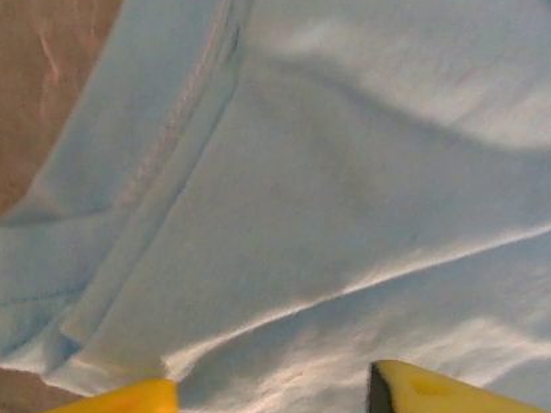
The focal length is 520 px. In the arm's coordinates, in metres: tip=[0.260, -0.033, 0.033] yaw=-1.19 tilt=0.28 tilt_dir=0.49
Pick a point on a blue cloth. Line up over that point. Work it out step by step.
Blue cloth: pixel (396, 134)
Spot straight below the gripper: (275, 338)
Gap right in the image ≈ 0.026 m
Gap up in the image ≈ 0.043 m
Image right, in the arm's axes = (cos(yaw), sin(yaw)) = (cos(-1.19), sin(-1.19)) = (0.372, -0.928)
Image up, in the arm's axes = (-sin(yaw), cos(yaw)) = (0.928, 0.372)
Move = gap right · image right + gap up · image up = 0.026 · (0.372, -0.928) + 0.043 · (0.928, 0.372) = (0.050, -0.008) m
Goal = tip + move = (0.260, -0.033) + (0.050, -0.008) = (0.310, -0.041) m
Length of the move = √(0.050² + (-0.008)²) = 0.051 m
Lined up before moving (within 0.02 m)? 0.051 ≥ 0.02, so no
